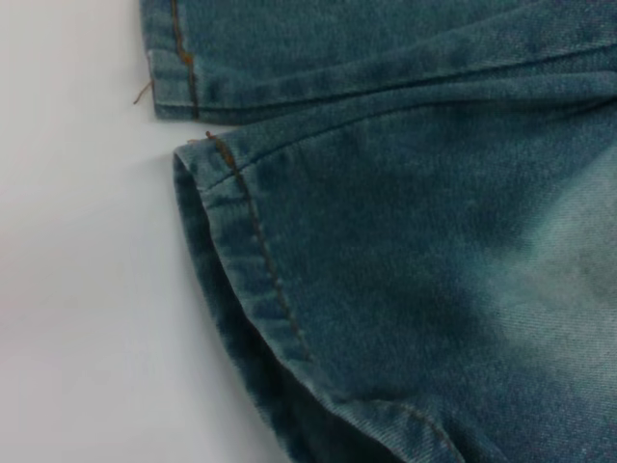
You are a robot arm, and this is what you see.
camera depth of the spot at column 128, row 122: 22.9 cm
range to the stitched hem at column 254, row 259: 21.6 cm
